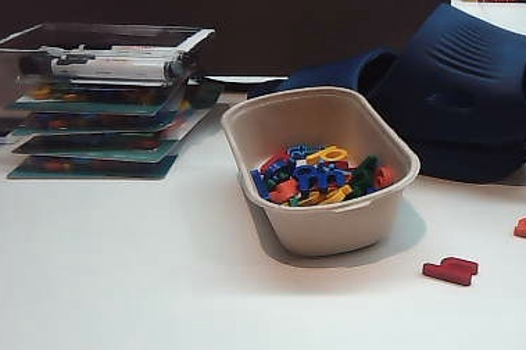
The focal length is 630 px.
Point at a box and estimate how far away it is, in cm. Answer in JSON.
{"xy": [324, 115], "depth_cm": 52.5}
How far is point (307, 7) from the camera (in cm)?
64.9
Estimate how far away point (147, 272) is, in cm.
40.2
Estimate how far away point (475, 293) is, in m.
0.382
